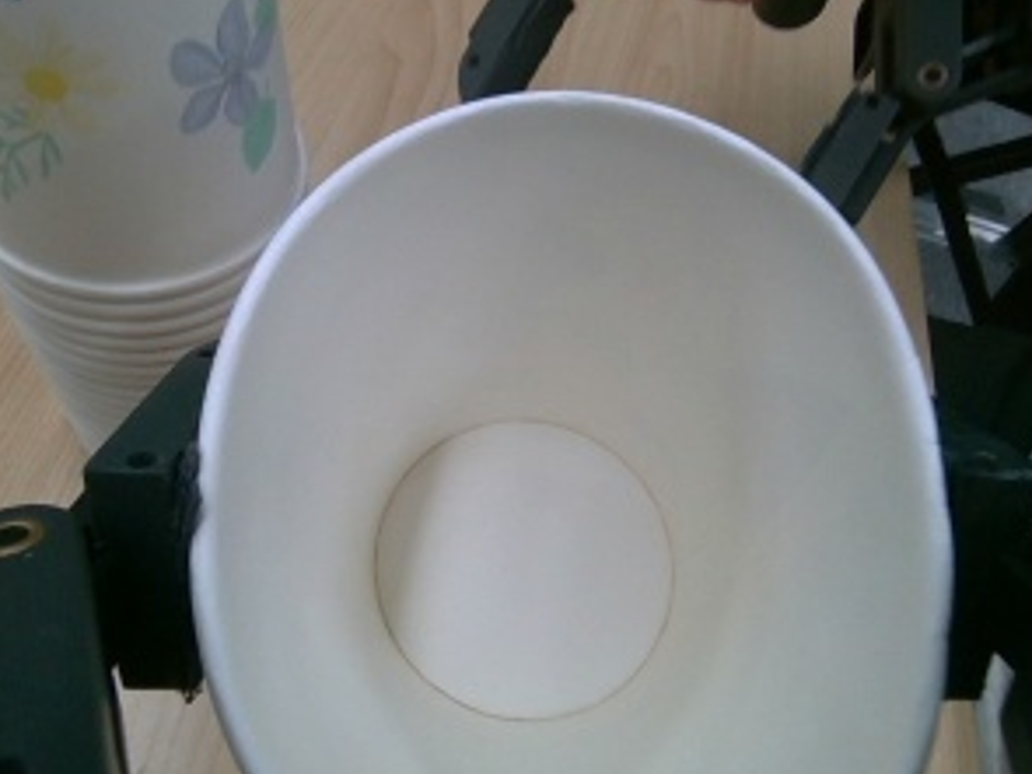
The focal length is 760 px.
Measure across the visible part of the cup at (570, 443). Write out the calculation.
True size ~ 6.8 cm
Opposite edges: (201, 443), (935, 443)
Size in pixels = 935 - 201 = 734 px
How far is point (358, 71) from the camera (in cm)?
33.5
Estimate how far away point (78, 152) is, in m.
0.12
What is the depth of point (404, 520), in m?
0.12
